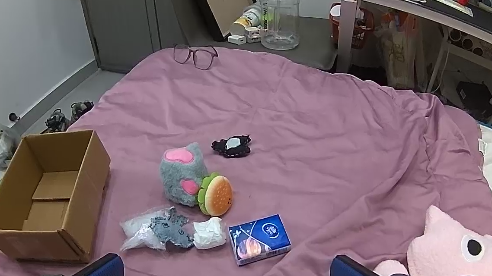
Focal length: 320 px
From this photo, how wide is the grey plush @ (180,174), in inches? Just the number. 2.7
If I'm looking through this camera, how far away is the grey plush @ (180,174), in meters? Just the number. 0.452
